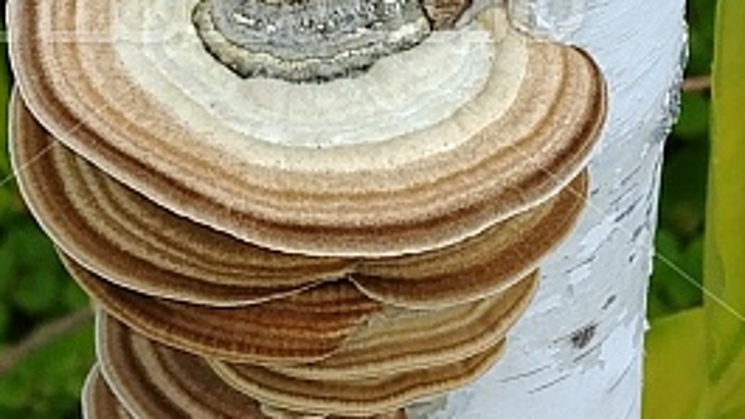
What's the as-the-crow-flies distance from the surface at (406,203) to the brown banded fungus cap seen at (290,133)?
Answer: 1.8 cm
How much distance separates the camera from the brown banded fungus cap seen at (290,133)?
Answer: 34.8 cm
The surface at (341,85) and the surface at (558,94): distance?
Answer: 3.0 cm
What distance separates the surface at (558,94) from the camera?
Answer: 35.8 cm
